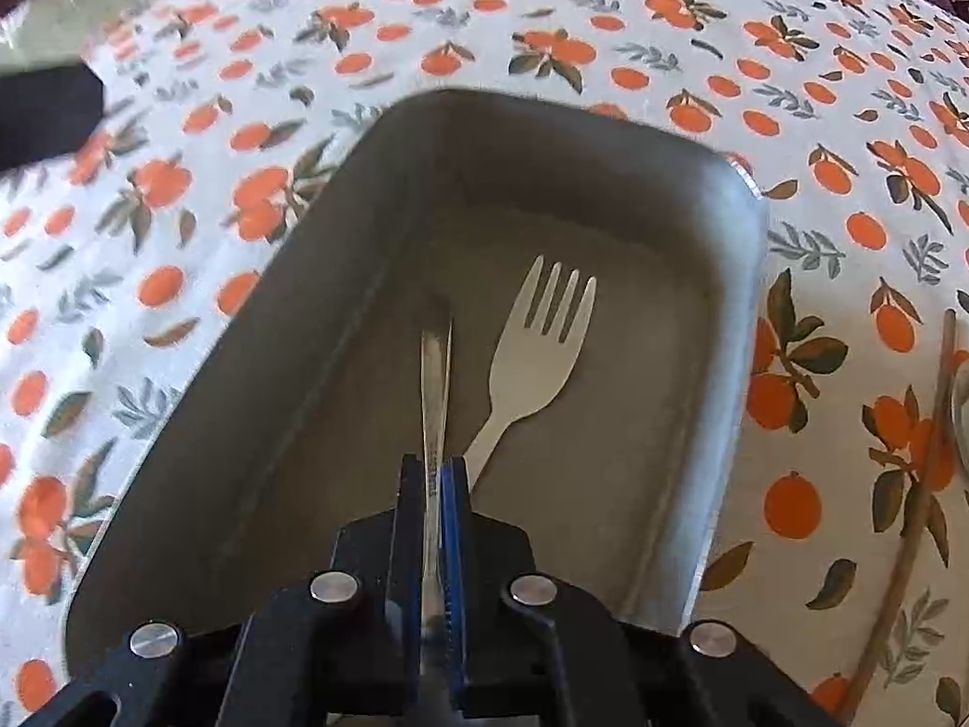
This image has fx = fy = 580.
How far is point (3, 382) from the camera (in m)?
0.20
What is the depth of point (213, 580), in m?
0.15
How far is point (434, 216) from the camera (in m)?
0.21
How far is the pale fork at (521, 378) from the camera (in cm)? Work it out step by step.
True size ≈ 2.3 cm
Edges: (490, 366), (560, 393)
Size in pixels = √((560 - 490)² + (393 - 366)²) = 75 px
Depth = focal length · true size / size in pixels = 580 · 2.3 / 75 = 17.8 cm
